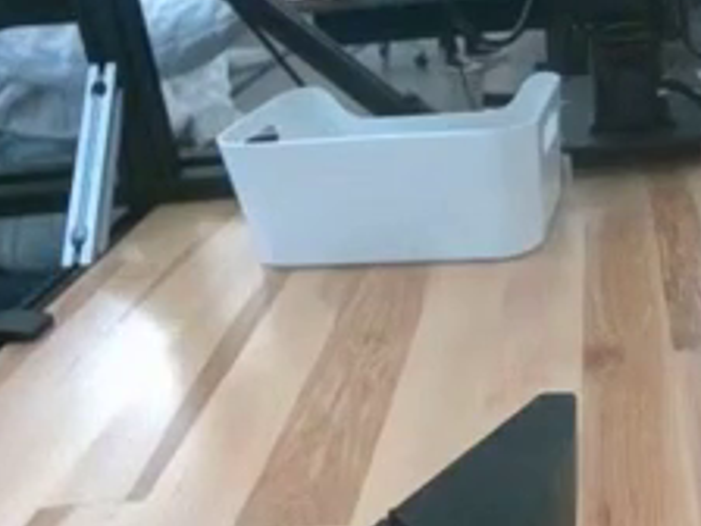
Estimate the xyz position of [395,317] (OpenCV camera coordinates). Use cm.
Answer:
(2.7, 3.0, 55.8)

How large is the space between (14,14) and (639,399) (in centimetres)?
57.6

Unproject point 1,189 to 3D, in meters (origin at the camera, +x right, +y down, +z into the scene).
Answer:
(-0.256, -0.056, 0.859)

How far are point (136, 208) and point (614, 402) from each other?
0.462 metres

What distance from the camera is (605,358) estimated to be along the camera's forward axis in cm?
47.3

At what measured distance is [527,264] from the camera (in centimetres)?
59.2

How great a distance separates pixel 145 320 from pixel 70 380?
0.067m

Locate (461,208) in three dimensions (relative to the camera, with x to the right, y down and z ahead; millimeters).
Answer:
(67, -32, 599)

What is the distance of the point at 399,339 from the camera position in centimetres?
53.3

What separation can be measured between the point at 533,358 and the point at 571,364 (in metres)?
0.021

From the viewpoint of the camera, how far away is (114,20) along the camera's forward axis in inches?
30.06

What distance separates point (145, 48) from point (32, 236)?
6.68 inches

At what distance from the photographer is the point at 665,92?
712 mm

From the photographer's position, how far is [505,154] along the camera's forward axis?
58.0cm

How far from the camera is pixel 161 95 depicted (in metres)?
0.788

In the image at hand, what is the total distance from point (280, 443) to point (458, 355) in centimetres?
9.9

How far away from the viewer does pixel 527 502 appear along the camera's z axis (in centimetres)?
7.7

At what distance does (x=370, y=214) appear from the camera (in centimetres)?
61.3
